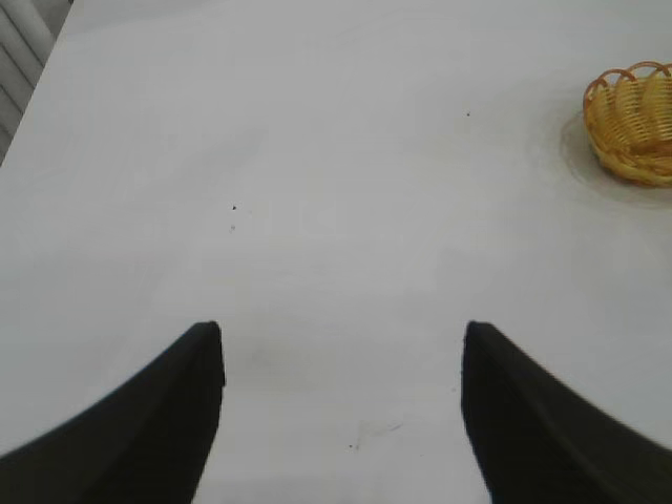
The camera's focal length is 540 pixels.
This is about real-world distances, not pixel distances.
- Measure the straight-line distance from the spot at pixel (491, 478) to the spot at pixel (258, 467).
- Approximately 9.3 inches.
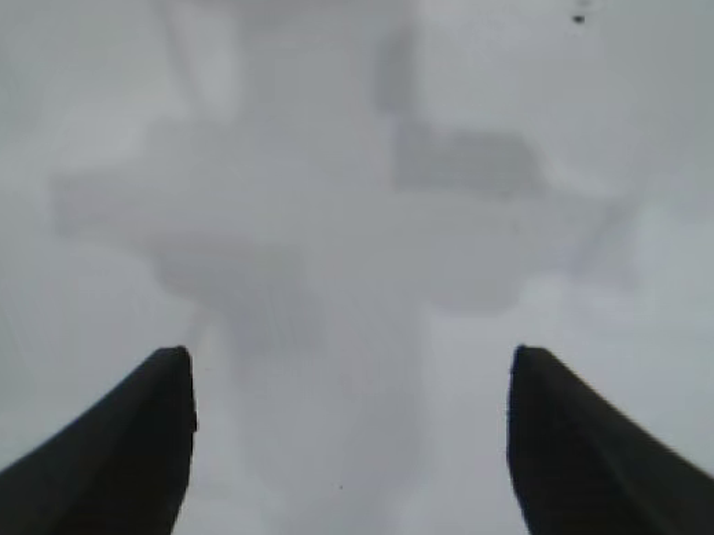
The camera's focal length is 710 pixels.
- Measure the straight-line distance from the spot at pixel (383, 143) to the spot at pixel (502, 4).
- Approximately 1.8 inches.
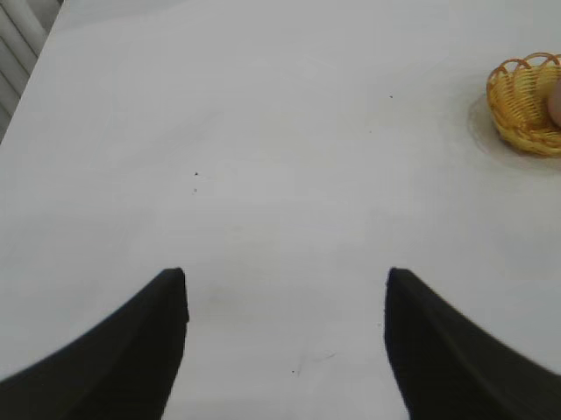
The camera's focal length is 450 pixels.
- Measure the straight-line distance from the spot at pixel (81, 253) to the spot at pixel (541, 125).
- Approximately 16.4 inches.
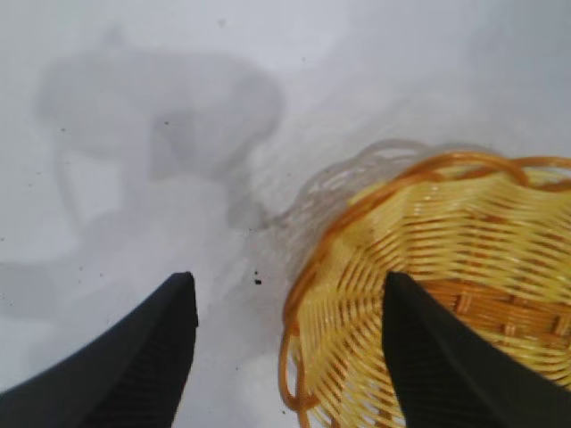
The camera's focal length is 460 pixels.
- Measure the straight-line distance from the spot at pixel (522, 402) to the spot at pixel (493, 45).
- Approximately 5.5 inches.
